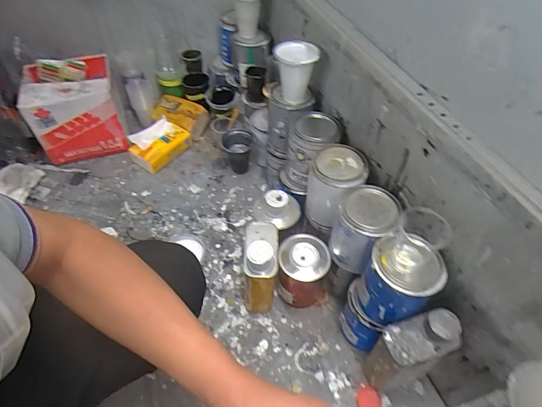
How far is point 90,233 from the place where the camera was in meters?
0.367

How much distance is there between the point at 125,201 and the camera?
99.7cm

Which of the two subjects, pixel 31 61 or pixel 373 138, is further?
pixel 31 61

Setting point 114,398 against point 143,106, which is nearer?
point 114,398

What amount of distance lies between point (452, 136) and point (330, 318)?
475 mm

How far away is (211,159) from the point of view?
1103mm

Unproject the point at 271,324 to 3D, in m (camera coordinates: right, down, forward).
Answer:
(0.001, 0.256, 0.763)

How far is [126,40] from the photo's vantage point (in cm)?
110.8

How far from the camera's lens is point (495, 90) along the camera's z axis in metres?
0.415

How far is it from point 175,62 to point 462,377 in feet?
3.743

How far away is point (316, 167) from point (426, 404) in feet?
1.582

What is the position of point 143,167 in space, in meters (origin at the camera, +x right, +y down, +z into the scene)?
(-0.379, -0.108, 1.072)

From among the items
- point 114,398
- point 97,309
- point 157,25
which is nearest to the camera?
point 97,309

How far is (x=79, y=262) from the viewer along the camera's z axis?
350 millimetres

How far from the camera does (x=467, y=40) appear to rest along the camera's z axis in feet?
1.437

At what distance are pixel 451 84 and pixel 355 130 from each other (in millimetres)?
263

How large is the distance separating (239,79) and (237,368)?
92.1 cm

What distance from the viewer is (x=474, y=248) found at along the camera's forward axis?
50.2 centimetres

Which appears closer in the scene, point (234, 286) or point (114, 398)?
point (114, 398)

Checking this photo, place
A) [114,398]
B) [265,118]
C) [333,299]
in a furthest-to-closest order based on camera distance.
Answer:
1. [265,118]
2. [333,299]
3. [114,398]

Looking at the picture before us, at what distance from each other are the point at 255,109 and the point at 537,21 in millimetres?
765

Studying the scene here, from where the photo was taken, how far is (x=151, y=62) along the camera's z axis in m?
1.167

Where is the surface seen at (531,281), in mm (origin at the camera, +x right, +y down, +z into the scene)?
(306, 92, 424)
